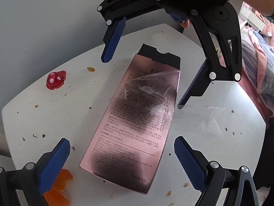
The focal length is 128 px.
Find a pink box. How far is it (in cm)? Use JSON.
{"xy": [129, 121], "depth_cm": 10.7}
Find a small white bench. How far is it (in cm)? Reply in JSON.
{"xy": [19, 117], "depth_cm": 13.2}
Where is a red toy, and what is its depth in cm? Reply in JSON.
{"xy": [55, 80], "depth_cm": 15.9}
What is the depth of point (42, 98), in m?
0.148
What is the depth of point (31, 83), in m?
0.184
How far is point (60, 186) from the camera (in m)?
0.097
